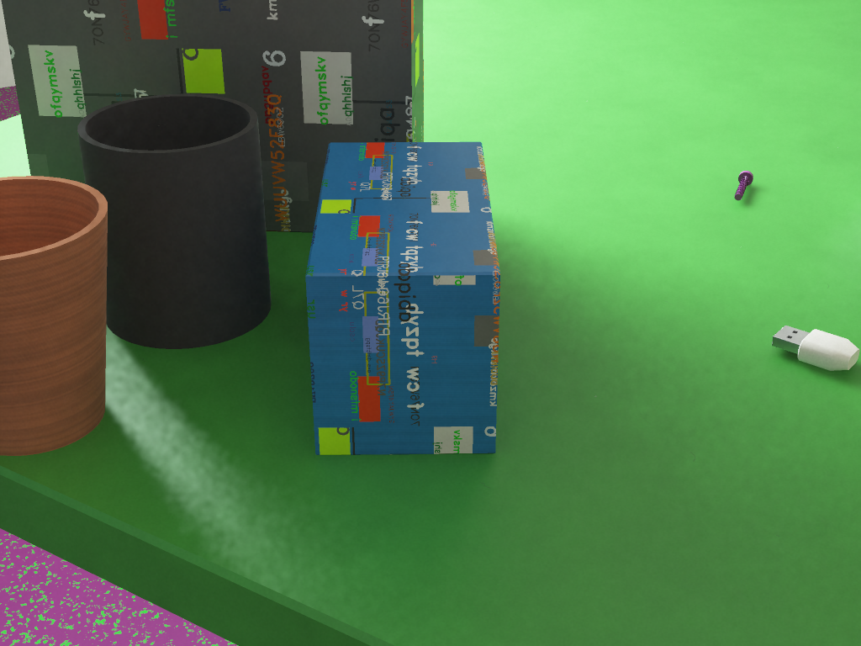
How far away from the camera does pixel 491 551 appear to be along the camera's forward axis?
0.385 m

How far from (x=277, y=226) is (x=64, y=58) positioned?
125mm

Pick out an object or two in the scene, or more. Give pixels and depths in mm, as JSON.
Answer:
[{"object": "USB stick", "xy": [817, 348], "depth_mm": 480}, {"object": "mug", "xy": [180, 218], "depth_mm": 472}]

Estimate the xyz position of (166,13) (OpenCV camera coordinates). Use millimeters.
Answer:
(-118, -139, 552)

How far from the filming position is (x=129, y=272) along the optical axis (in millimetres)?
485

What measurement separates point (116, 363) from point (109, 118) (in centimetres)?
10.2

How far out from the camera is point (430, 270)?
1.310ft

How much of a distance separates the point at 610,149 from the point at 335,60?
20.5cm

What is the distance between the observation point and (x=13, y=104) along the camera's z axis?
266.5 centimetres

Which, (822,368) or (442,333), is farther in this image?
(822,368)

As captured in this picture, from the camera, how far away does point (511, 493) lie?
1.352 ft

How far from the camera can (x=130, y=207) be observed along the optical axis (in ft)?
1.543

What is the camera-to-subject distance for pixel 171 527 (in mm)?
396

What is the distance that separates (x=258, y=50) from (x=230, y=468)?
0.714ft

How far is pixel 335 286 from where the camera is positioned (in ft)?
1.310

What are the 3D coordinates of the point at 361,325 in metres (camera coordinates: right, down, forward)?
(-0.023, 0.001, 0.406)

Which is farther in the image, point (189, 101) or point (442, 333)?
point (189, 101)

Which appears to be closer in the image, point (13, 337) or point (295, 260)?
point (13, 337)
